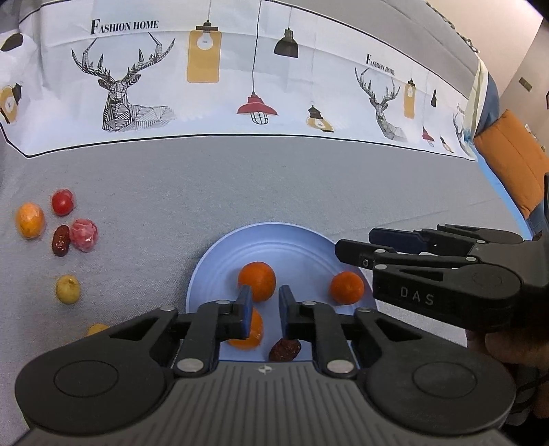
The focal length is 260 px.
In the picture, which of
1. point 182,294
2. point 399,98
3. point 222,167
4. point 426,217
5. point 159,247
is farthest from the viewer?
point 399,98

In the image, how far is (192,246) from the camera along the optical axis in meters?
0.263

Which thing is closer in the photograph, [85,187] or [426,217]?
[85,187]

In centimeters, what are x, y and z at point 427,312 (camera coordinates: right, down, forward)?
(8.2, 4.3, 10.7)

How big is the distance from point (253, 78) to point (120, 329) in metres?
0.485

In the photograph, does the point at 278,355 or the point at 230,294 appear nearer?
the point at 278,355

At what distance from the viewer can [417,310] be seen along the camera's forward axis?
11.2 centimetres

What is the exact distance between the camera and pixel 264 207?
0.325 m

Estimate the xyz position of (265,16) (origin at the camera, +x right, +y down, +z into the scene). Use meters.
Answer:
(-0.003, -0.416, 0.371)

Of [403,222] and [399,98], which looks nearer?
[403,222]

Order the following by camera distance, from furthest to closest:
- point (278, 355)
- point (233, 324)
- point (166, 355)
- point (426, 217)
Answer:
point (426, 217)
point (278, 355)
point (233, 324)
point (166, 355)

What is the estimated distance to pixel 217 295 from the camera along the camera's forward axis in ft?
0.769

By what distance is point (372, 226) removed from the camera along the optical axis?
0.365 meters

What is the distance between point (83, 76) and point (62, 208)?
274 millimetres

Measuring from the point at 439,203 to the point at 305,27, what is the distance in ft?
1.600

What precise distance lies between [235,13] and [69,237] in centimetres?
46.2

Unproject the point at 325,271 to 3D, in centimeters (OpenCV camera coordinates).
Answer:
(6.7, 4.9, 28.7)

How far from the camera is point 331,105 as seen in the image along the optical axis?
0.519 m

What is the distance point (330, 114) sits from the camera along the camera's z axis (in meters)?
0.516

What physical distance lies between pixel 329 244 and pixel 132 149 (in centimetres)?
29.6

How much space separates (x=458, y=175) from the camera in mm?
655

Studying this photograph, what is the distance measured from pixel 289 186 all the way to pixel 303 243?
0.339 feet

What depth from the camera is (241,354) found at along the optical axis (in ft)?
0.684
